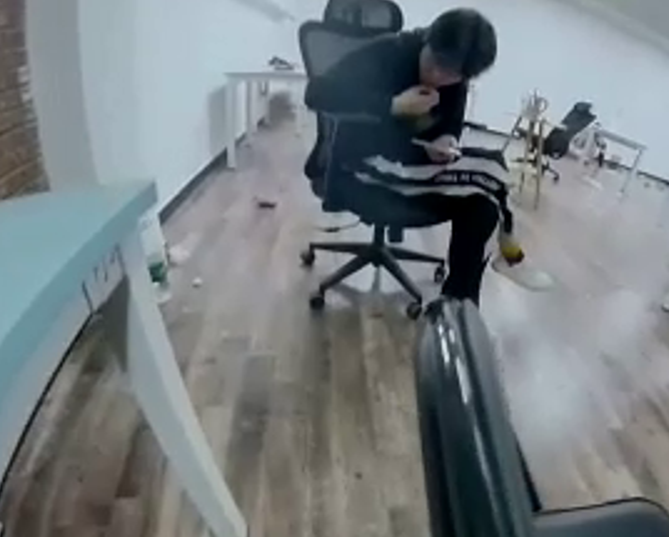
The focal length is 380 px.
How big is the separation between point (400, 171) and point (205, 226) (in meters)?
1.397

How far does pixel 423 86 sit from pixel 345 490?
47.19 inches

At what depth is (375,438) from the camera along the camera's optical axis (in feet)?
3.281

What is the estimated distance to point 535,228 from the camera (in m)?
2.618

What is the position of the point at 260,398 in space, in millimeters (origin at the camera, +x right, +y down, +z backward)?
(-239, 381, -1159)

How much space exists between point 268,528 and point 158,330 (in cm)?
58.9

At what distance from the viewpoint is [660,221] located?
11.662 ft

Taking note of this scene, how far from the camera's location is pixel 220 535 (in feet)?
2.338

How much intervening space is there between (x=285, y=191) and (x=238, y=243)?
908 mm

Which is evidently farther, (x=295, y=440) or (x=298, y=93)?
(x=298, y=93)

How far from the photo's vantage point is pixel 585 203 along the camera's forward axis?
137.50 inches

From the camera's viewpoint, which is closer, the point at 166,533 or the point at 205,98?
the point at 166,533

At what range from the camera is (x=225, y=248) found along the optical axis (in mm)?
2086

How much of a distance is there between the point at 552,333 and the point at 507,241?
478 mm

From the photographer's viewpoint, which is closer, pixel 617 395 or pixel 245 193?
pixel 617 395

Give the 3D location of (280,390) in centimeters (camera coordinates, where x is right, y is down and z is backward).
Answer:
(-17.9, 36.8, -118.2)

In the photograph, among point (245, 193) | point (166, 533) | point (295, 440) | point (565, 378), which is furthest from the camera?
point (245, 193)

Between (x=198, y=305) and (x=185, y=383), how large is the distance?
443 mm

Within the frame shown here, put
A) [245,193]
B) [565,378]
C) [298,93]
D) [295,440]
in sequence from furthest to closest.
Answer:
1. [298,93]
2. [245,193]
3. [565,378]
4. [295,440]

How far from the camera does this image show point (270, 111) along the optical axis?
5.619 metres

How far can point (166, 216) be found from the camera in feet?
8.067

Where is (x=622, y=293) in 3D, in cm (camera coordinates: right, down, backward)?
(166.5, 4.8, -182.6)

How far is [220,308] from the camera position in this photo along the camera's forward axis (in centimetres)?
160.0
